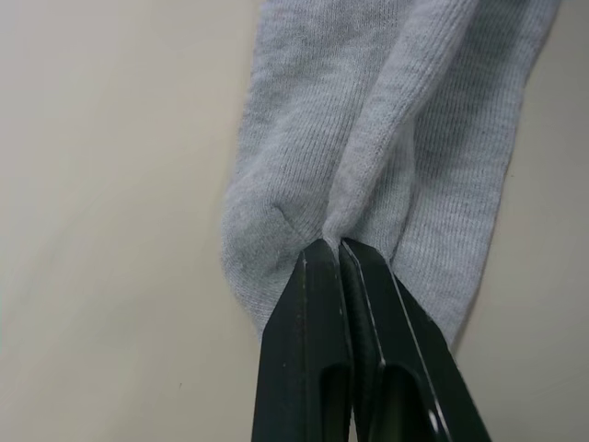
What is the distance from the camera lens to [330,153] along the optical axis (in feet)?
0.315

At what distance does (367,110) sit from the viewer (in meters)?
0.091

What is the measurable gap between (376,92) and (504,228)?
47 mm

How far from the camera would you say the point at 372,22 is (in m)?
0.104

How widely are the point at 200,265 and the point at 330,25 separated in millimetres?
85

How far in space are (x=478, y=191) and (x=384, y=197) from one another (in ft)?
0.081

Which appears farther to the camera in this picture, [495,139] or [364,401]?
[495,139]

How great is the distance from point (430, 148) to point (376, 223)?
0.026 metres

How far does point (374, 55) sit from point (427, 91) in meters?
0.026

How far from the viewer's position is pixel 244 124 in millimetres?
113

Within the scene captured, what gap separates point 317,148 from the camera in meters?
0.096

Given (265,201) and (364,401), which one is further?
(265,201)

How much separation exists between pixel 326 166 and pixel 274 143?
0.69 inches

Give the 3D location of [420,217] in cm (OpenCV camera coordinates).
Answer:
(3.3, -0.1, 9.6)

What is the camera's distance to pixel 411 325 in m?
0.063

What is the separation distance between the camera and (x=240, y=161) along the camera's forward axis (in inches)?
4.33

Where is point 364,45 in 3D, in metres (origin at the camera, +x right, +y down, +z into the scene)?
(0.020, -0.051, 0.104)

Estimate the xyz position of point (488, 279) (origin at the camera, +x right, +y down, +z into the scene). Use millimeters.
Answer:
(49, 15, 90)

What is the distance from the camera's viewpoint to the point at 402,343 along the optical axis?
60 millimetres

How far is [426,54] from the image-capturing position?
0.268 ft

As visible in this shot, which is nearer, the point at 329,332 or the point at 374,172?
the point at 329,332
